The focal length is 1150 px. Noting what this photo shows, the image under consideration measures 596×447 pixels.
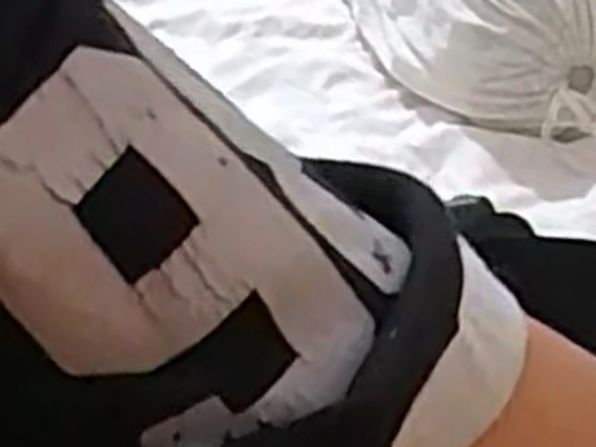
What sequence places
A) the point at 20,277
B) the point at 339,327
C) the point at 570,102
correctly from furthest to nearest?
the point at 570,102 → the point at 339,327 → the point at 20,277

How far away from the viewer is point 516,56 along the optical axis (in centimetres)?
88.4

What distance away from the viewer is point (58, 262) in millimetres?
139

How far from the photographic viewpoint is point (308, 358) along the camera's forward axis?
6.34 inches

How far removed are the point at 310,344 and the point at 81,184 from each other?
40 mm

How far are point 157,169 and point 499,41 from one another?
2.531ft

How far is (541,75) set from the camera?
0.88m

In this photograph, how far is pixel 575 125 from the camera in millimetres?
875

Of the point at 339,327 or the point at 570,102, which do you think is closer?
the point at 339,327

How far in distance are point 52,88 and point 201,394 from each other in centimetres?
4.4

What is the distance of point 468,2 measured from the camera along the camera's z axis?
2.941ft

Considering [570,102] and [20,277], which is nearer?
[20,277]

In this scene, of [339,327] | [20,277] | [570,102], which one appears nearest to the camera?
[20,277]

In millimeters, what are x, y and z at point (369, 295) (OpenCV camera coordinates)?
(11, 10, 169)

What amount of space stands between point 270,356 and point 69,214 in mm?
36

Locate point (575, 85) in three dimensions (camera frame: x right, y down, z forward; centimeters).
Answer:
(21.6, -10.8, 87.5)

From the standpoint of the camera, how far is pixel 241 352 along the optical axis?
0.510 feet

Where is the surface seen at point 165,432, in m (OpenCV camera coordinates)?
(-0.017, 0.027, 0.155)

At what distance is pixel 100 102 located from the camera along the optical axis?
0.14 metres

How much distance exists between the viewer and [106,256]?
0.466 ft

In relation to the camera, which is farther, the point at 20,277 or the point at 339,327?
the point at 339,327
